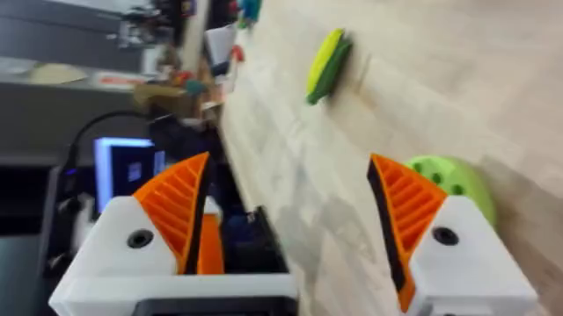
Give me the depth of pixel column 477, row 273.
[A] 93 mm [B] 54 mm
[A]

what is distance of pixel column 473, row 165 to the camera
[A] 154 mm [B] 228 mm
[B]

distance camera pixel column 61, row 56
[A] 3381 mm [B] 6337 mm
[A]

Along the viewing direction, how far away is pixel column 483, row 276?
[A] 453 mm [B] 266 mm [C] 157 mm [D] 92 mm
[D]

distance camera pixel column 213, row 131
[A] 1920 mm [B] 1112 mm
[B]

Camera-to-pixel column 503, row 125 range?
[A] 448 mm [B] 211 mm [C] 47 mm [D] 99 mm
[B]

Along the viewing direction, how far away is pixel column 506, row 178?
[A] 207 mm [B] 133 mm
[A]

